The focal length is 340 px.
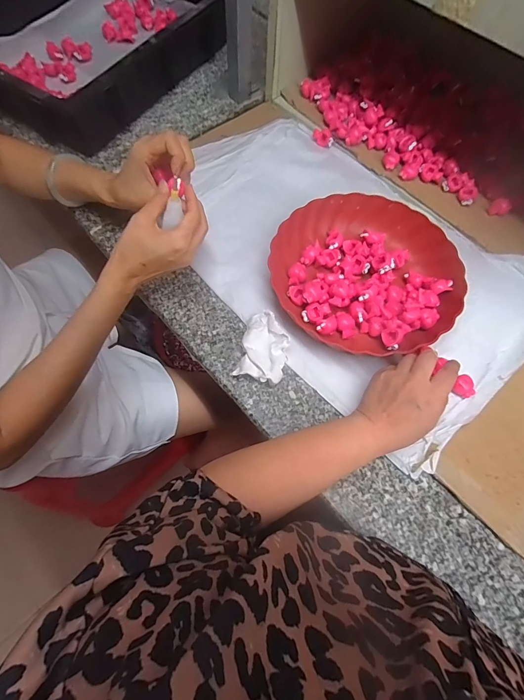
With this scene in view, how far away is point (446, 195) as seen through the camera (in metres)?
0.549

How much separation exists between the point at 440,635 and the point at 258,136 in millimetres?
668

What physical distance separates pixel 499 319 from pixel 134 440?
0.573 m

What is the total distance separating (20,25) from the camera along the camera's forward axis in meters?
0.611

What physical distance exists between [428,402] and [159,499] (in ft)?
0.884

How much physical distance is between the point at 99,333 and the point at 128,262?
0.091 metres

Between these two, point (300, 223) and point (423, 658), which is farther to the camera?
point (300, 223)

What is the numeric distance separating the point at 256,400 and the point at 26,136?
591 millimetres

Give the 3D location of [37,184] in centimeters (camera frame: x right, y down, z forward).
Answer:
(-34.4, -25.3, 52.7)

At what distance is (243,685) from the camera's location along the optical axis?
0.137m

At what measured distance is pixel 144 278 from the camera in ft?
1.303

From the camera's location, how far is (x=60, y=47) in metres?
0.623

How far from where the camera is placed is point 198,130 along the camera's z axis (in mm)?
604

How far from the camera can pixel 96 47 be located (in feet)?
2.142

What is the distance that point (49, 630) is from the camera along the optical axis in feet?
0.590

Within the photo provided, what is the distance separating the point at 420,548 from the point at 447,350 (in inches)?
9.13

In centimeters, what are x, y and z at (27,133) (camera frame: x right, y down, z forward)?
(-39.2, -36.1, 57.4)

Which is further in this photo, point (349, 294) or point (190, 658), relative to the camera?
point (349, 294)

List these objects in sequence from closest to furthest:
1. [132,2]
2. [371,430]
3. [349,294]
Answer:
[371,430]
[349,294]
[132,2]

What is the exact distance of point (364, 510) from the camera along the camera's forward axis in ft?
1.236

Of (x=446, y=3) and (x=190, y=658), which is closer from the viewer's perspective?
(x=190, y=658)

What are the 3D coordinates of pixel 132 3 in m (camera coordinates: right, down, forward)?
(-0.266, -0.711, 0.705)

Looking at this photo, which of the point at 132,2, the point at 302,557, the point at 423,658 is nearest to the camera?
the point at 423,658
